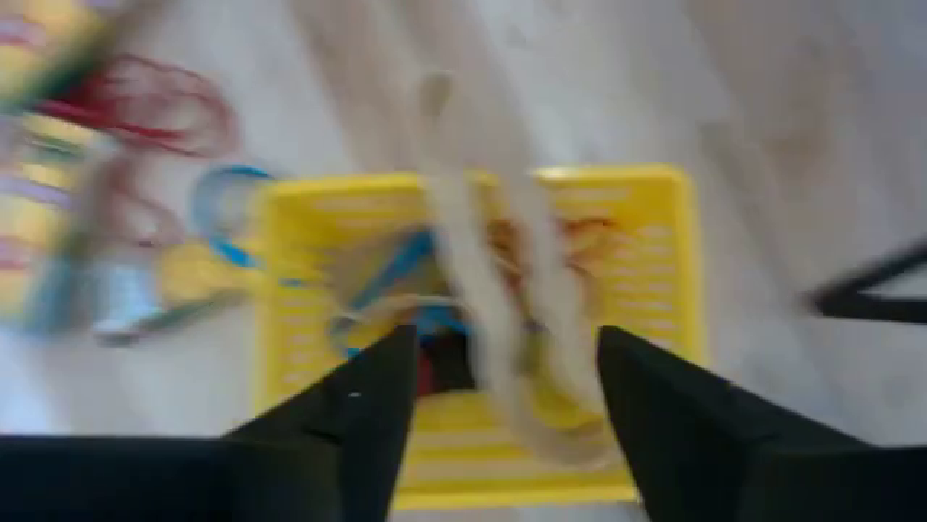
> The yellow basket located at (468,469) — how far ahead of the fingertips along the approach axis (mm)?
37mm.
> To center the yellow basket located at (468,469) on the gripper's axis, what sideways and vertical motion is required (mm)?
Left by 9mm, then down by 74mm.
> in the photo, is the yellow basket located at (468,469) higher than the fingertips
No.
